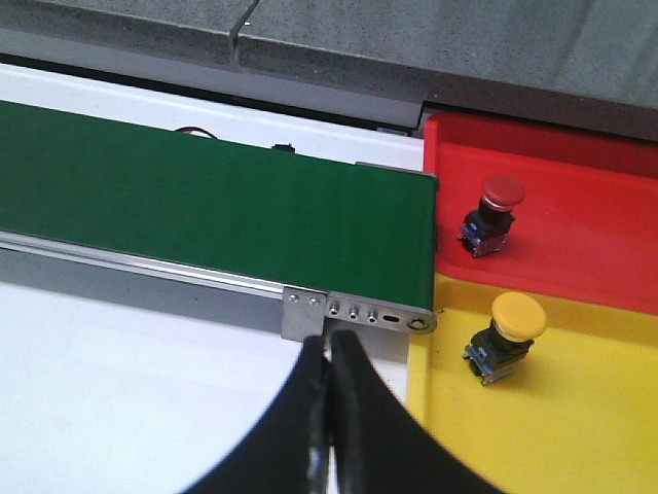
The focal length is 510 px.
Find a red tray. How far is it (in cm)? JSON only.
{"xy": [583, 234], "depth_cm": 52.5}
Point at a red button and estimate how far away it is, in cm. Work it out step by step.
Pixel: (501, 189)
Edge pixels: (483, 188), (524, 193)
Size in pixels = √((524 - 483)² + (193 - 188)²) = 41 px
Real size ≈ 3.5 cm
Distance = focal length × real size / size in pixels = 510 × 3.5 / 41 = 43.5 cm
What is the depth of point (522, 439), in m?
0.38
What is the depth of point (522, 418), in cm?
38.6
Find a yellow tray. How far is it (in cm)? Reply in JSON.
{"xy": [568, 424], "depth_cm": 38.5}
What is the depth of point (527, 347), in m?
0.37
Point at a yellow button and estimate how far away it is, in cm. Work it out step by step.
Pixel: (519, 316)
Edge pixels: (494, 316), (545, 316)
Size in pixels = 545 - 494 = 51 px
Real size ≈ 3.5 cm
Distance = focal length × real size / size in pixels = 510 × 3.5 / 51 = 35.0 cm
